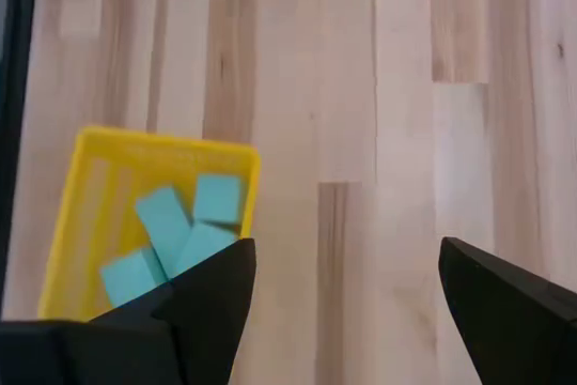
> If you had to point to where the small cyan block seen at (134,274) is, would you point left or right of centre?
Left
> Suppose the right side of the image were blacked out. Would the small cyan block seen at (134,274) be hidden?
No
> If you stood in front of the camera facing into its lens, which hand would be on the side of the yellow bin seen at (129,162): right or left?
Right
